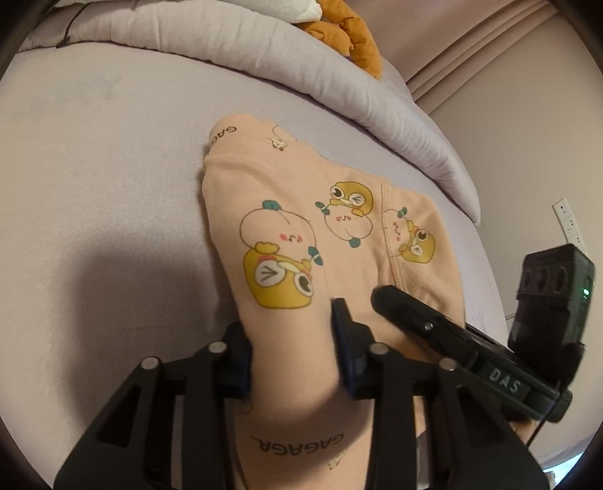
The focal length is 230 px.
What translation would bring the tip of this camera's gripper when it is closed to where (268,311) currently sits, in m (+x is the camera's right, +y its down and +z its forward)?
(-0.012, -0.011, -0.049)

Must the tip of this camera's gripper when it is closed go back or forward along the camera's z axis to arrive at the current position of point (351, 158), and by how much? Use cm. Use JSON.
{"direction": "forward", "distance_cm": 12.1}

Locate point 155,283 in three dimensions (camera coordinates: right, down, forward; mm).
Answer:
(-65, 16, 87)

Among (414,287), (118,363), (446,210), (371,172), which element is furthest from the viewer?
(446,210)

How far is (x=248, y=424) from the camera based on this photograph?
0.224 ft

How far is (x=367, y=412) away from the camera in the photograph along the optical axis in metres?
0.074

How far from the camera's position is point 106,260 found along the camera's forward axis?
3.00 inches

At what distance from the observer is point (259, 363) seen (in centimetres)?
7.5

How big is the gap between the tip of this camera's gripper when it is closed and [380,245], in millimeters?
79

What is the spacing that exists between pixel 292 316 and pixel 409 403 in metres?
0.051

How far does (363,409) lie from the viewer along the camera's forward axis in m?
0.073

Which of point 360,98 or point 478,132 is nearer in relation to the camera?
point 360,98

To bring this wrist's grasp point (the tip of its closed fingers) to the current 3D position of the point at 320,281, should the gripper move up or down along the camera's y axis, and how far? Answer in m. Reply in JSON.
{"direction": "up", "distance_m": 0.019}

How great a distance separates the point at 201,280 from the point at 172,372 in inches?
1.87

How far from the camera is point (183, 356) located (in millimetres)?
81

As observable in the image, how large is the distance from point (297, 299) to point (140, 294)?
0.068 m

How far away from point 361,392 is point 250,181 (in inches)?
4.19

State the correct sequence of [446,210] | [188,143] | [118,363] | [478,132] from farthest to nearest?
[478,132], [446,210], [188,143], [118,363]

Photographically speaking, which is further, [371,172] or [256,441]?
[371,172]

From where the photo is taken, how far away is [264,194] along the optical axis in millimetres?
111

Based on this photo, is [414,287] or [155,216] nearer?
[155,216]

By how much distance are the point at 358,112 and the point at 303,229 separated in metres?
0.260

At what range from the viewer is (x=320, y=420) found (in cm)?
6.7

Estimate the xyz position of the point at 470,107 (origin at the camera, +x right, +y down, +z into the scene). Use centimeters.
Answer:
(97.2, -80.3, 88.7)

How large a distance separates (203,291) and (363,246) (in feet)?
0.367

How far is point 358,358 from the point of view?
0.246 feet

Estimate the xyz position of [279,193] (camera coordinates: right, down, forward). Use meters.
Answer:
(-0.012, -0.028, 0.117)
